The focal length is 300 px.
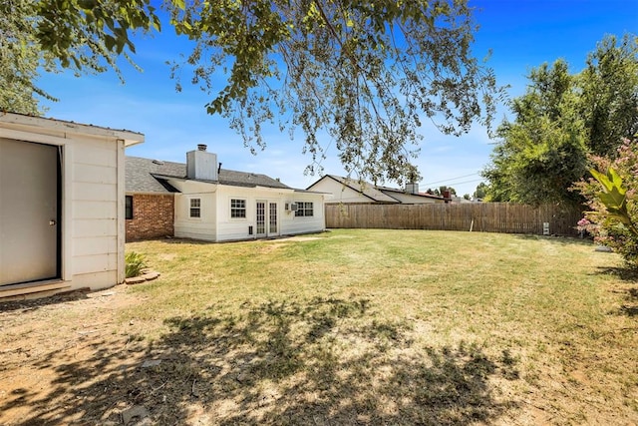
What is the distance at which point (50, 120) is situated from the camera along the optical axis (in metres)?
4.64

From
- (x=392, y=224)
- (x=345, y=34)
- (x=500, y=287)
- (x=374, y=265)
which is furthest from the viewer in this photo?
(x=392, y=224)

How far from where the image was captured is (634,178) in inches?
181

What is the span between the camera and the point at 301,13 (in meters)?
4.47

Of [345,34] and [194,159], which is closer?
[345,34]

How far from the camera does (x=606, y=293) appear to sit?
4848 mm

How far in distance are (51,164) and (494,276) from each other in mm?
8583

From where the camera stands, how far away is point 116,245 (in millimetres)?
5387

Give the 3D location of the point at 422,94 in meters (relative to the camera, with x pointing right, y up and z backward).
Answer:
(1.53, 1.76, -4.40)

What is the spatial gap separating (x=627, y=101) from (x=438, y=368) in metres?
20.9

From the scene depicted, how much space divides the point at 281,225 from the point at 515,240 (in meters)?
11.1

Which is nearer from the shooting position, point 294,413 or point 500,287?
point 294,413

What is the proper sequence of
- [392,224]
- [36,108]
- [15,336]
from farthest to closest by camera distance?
1. [392,224]
2. [36,108]
3. [15,336]

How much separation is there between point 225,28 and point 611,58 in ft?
69.2

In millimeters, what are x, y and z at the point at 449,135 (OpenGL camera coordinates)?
(1955, 1169, -4461)

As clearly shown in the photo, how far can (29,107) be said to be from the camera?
326 inches

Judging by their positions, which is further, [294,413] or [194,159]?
[194,159]

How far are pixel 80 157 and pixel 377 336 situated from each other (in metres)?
5.48

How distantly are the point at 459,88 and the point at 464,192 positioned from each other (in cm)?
7190

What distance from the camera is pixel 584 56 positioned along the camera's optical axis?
16.2 meters

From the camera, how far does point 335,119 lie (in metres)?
4.83

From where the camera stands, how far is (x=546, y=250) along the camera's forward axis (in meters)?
9.77

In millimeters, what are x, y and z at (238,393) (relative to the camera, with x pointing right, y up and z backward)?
(-630, -1416, -2330)
